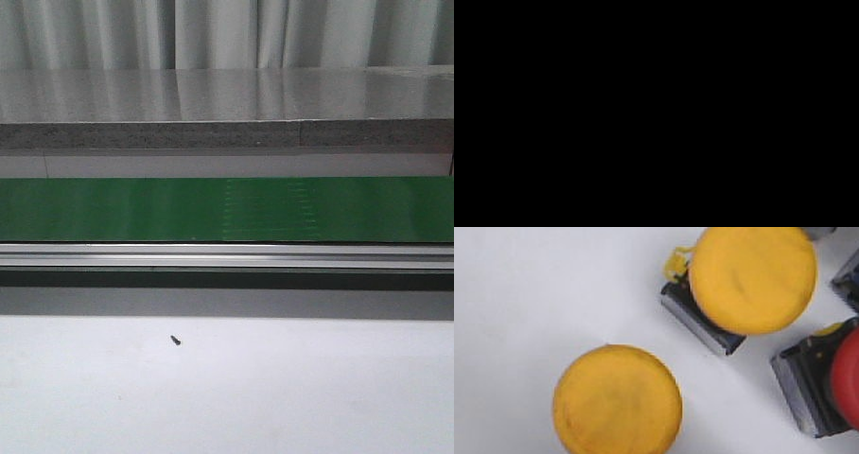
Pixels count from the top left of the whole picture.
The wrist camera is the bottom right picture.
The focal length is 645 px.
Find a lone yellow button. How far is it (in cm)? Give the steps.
Location: (617, 409)
Edges: (553, 408), (682, 408)
Apparent size = 682 - 553 = 129 px
Actual size ~ 3.9 cm
Depth = focal length * actual size / apparent size = 645 * 3.9 / 129 = 19.5 cm
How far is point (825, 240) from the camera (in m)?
0.28
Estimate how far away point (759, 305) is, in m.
0.20
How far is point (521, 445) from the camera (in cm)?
26.2
